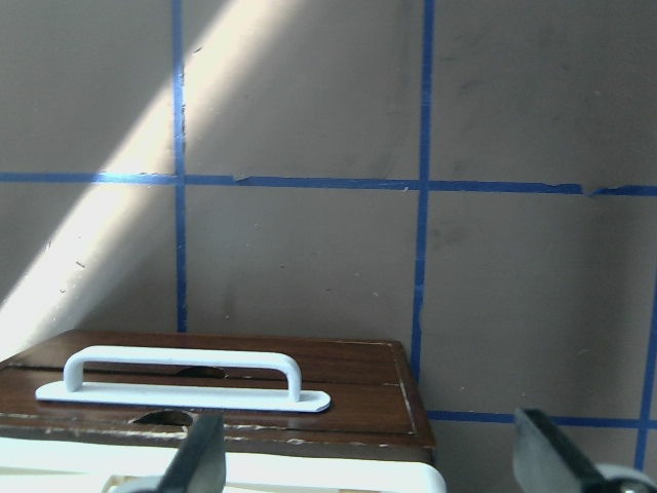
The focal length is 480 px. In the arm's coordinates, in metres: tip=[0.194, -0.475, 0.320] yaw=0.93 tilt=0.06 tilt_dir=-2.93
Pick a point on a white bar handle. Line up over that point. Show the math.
White bar handle: pixel (279, 362)
Spot straight below the gripper: (359, 284)
Gap right in the image ≈ -0.056 m
Gap up in the image ≈ -0.030 m
Image right, in the arm's axes = (cos(yaw), sin(yaw)) = (cos(0.93), sin(0.93)) = (0.598, 0.802)
Image up, in the arm's axes = (-sin(yaw), cos(yaw)) = (-0.802, 0.598)
Move = gap right × image right + gap up × image up = -0.056 × (0.598, 0.802) + (-0.030) × (-0.802, 0.598) = (-0.009, -0.063) m
New position = tip + move = (0.194, -0.475) + (-0.009, -0.063) = (0.185, -0.538) m
Distance to move = √((-0.009)² + (-0.063)²) = 0.064 m
Lined up to begin with (within 0.02 m)? 0.064 ≥ 0.02, so no
